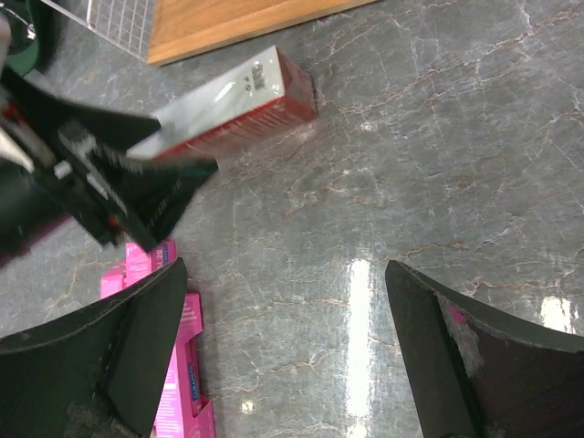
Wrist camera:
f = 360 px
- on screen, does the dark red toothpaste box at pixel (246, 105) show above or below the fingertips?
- above
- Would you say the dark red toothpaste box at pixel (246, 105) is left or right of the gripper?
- left
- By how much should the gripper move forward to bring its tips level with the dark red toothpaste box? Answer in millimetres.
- 158 mm
